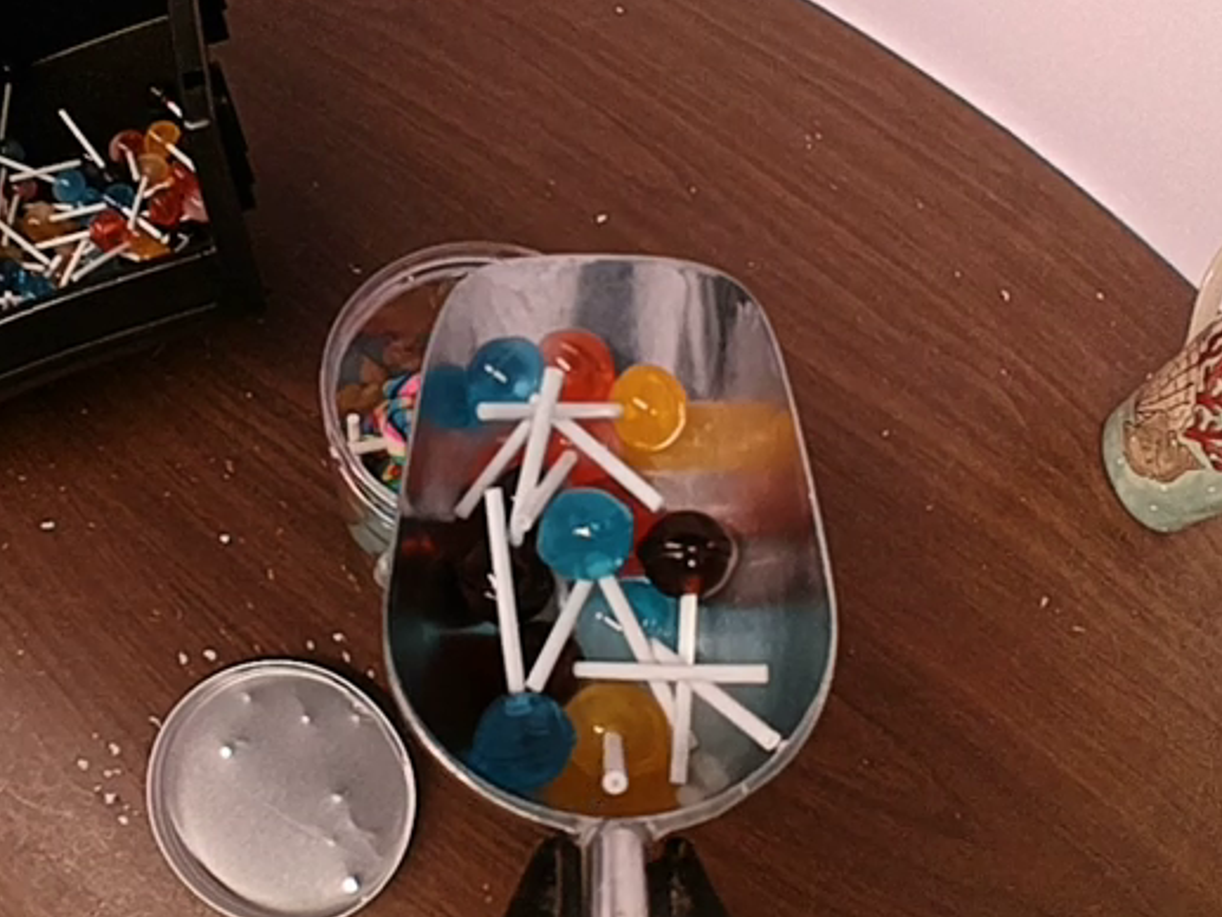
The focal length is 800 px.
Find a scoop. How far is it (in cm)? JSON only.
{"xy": [667, 315], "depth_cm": 14.3}
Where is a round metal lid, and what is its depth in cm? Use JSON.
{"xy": [284, 788], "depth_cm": 22.8}
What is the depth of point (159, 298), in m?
0.222
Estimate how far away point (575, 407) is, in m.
0.134
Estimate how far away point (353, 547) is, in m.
0.270
